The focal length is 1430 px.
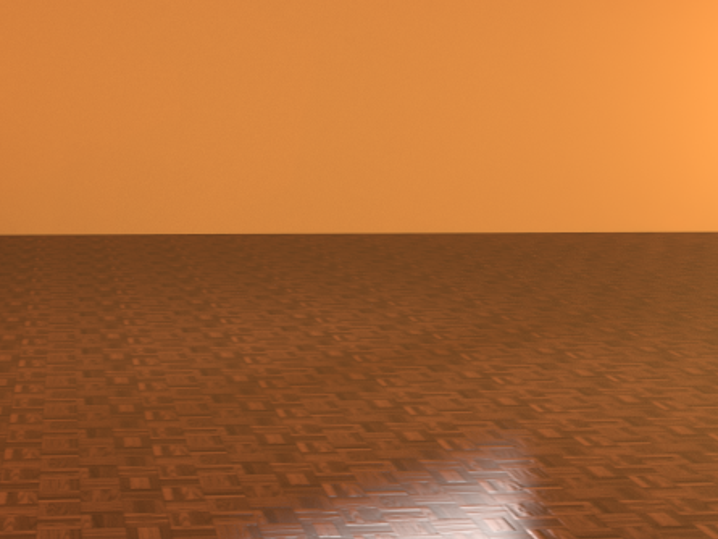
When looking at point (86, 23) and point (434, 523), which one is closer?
point (434, 523)

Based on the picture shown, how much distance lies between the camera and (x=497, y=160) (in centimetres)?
978

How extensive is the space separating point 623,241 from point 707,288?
6.64 feet

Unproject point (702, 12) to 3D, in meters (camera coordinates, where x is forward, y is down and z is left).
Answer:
(9.92, -1.74, -2.31)

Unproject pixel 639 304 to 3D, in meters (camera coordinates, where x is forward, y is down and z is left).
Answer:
(6.91, 0.16, -1.32)

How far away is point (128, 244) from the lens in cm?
880

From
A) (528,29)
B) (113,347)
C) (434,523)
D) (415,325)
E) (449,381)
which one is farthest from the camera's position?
(528,29)

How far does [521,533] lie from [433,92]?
644 centimetres

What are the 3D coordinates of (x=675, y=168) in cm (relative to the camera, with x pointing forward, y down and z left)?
(1004, -69, -216)

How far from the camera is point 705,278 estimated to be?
7.83 metres

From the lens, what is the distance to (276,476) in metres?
3.83

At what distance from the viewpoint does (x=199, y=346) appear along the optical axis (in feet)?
18.4

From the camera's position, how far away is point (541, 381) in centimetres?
513

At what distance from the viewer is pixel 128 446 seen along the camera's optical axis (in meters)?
4.09

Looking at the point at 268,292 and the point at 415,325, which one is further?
the point at 268,292

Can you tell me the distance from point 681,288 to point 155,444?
4.03 meters

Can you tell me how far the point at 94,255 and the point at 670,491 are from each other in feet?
16.5

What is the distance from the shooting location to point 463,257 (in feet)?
27.9

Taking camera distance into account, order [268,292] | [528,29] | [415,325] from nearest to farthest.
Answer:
1. [415,325]
2. [268,292]
3. [528,29]

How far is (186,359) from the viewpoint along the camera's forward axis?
17.6 feet

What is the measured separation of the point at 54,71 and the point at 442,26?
2583 millimetres

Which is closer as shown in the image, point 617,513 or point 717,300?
point 617,513

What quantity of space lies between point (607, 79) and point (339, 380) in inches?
211
